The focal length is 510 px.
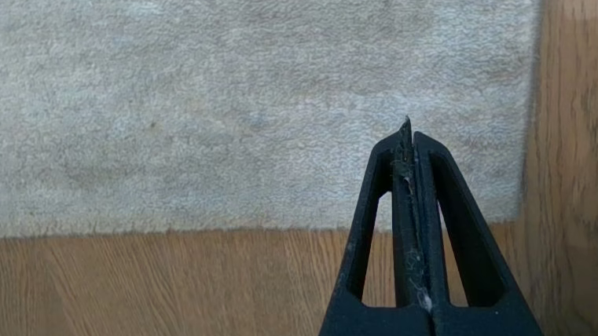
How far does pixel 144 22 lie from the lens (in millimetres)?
458

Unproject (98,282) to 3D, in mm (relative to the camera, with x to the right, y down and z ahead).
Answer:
(-215, 125, 583)

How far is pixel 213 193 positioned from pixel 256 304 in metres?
0.14

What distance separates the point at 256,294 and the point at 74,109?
0.26m

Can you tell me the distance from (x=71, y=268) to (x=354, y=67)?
1.244 ft

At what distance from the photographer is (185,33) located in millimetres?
455

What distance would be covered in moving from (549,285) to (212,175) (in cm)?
36.2

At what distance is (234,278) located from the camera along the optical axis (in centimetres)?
55.2

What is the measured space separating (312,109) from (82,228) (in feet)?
0.90

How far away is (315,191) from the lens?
0.48 m

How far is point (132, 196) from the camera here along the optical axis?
0.52 m

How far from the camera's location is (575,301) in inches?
19.87

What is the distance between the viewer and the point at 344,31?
43.2 centimetres

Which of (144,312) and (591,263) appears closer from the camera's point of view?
(591,263)

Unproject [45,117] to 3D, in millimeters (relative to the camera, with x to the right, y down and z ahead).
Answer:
(-233, -47, 510)

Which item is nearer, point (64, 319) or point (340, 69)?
point (340, 69)

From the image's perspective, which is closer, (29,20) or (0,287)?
(29,20)

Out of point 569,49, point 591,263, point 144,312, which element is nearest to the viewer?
point 569,49

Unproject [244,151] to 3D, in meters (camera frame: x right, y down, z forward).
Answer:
(-0.048, -0.015, 0.486)

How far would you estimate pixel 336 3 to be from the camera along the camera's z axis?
1.396 feet

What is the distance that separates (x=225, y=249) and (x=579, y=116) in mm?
370

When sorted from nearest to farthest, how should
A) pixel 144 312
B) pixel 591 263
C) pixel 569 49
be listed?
1. pixel 569 49
2. pixel 591 263
3. pixel 144 312

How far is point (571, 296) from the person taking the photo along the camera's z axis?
1.650ft
